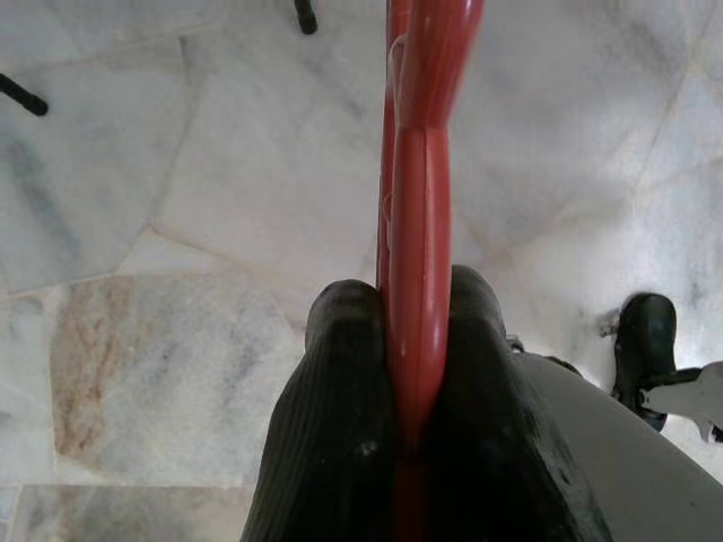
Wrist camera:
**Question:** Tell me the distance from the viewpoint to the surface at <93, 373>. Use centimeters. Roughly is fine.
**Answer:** Approximately 68 centimeters

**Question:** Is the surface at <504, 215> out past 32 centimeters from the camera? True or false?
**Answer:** True

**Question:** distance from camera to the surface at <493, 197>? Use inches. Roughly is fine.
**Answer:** Approximately 25 inches

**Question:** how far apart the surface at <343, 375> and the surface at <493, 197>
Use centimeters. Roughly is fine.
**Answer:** Approximately 61 centimeters

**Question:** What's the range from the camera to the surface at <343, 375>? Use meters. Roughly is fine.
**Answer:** Approximately 0.06 meters

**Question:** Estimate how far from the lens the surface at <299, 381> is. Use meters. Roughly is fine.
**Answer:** Approximately 0.06 meters

